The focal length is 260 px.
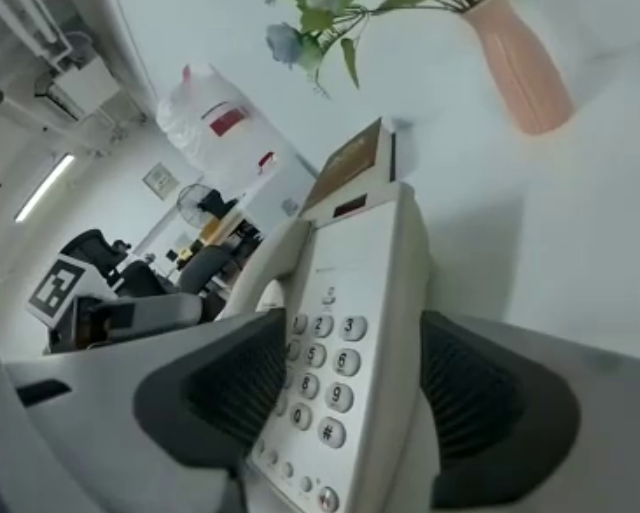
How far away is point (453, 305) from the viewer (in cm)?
17.2

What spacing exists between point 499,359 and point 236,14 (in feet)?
2.516

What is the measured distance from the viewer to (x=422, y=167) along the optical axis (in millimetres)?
313

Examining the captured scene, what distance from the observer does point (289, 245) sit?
0.235m

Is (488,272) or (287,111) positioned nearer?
(488,272)

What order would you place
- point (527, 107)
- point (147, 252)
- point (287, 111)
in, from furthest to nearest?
point (147, 252) → point (287, 111) → point (527, 107)

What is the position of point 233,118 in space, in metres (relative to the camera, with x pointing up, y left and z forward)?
(0.498, 0.335, 0.875)

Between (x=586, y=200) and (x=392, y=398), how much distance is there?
16.9cm

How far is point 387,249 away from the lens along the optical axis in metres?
0.156

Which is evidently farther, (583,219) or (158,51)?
(158,51)

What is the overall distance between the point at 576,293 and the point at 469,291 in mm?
68

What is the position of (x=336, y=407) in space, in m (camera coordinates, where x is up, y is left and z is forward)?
(-0.083, -0.008, 0.142)

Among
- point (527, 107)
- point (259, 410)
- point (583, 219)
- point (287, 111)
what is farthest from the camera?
point (287, 111)

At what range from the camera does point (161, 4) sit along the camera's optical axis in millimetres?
628

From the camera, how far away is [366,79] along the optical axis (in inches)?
16.18

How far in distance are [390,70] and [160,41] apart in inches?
52.50

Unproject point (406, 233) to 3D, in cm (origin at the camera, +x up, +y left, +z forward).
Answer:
(1.3, -5.3, 15.6)

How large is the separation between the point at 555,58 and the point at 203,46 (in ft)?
3.357

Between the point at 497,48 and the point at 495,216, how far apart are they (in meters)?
0.137

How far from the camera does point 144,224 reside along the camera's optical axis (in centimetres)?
472.8

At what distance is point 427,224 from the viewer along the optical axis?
0.243 m

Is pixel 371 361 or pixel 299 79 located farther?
pixel 299 79

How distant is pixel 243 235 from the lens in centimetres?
432.1
